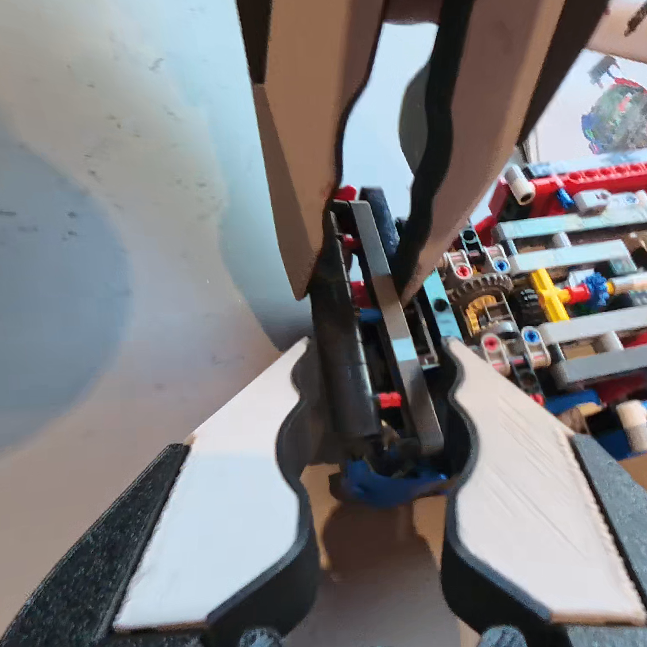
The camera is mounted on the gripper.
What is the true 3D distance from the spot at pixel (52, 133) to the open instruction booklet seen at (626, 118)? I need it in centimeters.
Approx. 36.3 centimeters.
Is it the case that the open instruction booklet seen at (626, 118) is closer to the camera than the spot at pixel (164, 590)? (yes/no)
No.
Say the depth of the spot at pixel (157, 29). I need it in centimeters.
Approx. 31.7 centimeters.
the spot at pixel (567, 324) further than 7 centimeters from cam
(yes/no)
Yes.
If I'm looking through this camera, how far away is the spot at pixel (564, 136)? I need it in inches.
Approx. 12.6 inches.
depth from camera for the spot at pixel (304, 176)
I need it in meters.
Approx. 0.135 meters.
